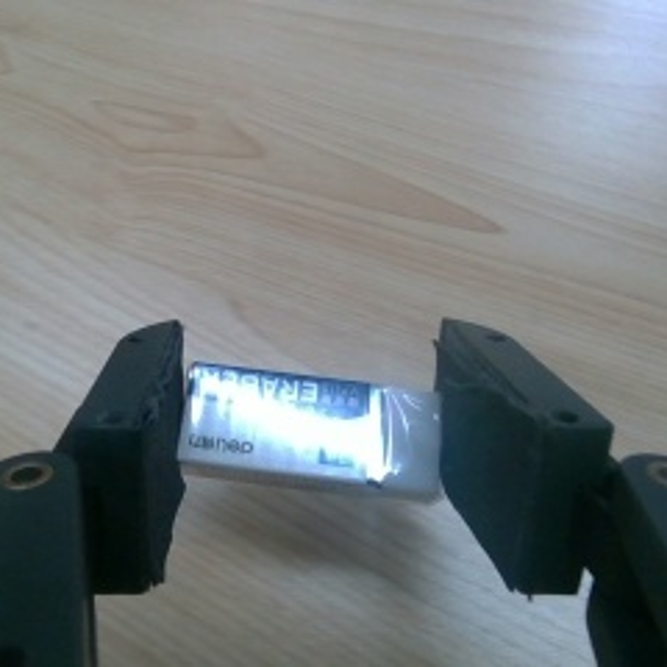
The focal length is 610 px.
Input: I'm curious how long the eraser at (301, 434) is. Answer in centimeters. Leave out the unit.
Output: 3.8
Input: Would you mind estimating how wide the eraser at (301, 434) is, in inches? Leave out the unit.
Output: 0.6
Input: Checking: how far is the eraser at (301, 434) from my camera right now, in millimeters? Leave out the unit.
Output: 87
